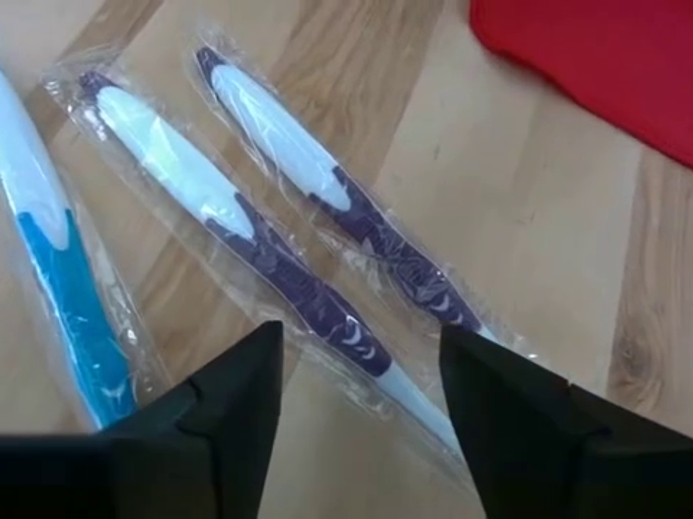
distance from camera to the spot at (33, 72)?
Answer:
13.5 cm
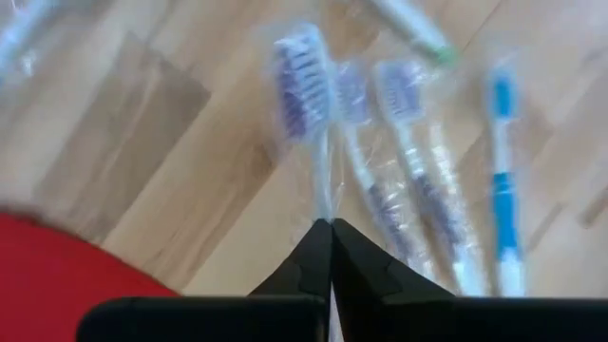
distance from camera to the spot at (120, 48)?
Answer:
12.3 cm
